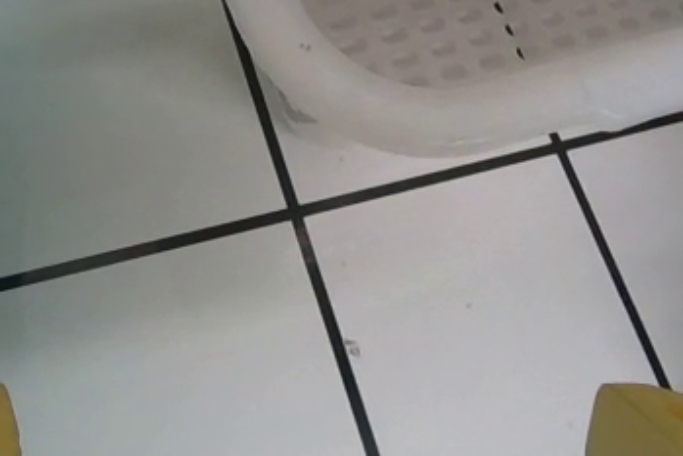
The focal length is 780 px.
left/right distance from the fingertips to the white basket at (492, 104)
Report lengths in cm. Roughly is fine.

right by 4 centimeters

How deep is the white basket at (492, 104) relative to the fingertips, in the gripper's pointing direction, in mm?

64 millimeters

